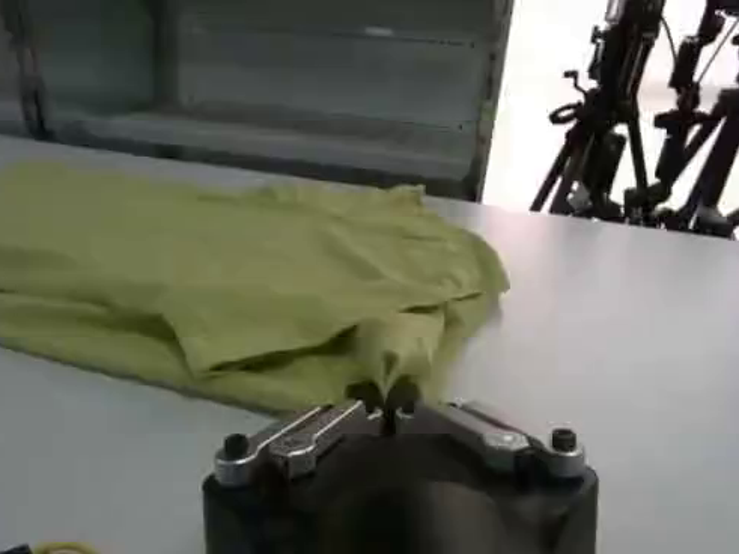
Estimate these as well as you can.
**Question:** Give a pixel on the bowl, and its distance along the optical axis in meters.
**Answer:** not in frame

